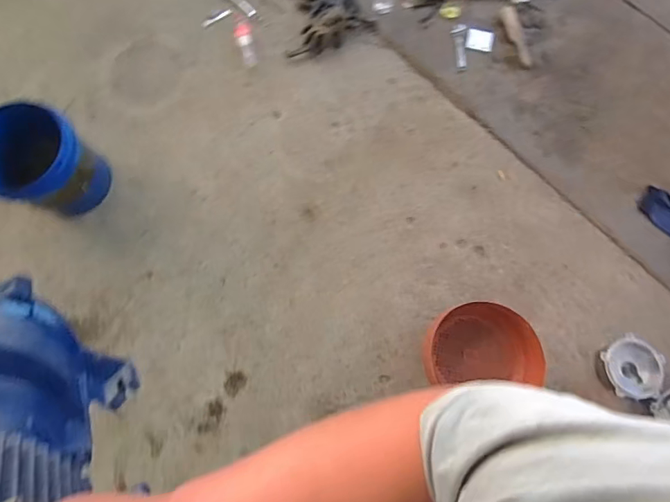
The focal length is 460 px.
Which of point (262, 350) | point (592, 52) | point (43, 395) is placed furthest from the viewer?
point (592, 52)

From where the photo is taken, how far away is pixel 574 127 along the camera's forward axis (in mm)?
1592

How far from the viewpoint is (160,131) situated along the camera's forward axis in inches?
61.56

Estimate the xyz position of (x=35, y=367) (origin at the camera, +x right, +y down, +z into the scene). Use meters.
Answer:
(-0.407, 0.153, 0.631)

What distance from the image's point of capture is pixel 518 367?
139.4 cm

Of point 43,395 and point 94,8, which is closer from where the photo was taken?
point 43,395

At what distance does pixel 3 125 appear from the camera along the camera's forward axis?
4.321ft

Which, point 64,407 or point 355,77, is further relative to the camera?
point 355,77

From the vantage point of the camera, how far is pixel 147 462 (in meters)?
1.449

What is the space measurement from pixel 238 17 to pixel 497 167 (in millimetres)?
1101

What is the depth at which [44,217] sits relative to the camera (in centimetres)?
145.4

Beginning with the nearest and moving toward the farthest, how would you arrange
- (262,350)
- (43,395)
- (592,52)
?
(43,395) → (262,350) → (592,52)

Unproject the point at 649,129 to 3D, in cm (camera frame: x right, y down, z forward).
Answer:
(108.2, -42.7, 156.8)

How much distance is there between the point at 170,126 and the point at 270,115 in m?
0.360

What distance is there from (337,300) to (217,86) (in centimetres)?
88.7

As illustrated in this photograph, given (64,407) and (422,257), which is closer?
(64,407)

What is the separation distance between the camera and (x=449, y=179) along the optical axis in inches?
60.47

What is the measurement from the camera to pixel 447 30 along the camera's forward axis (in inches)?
63.00

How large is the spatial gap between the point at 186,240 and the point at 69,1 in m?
1.096

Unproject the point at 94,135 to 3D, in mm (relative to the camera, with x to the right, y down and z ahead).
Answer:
(-862, -419, 1563)

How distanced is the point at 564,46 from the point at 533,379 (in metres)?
1.219

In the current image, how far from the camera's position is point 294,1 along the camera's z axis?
1.636 m

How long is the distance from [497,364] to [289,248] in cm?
71.7
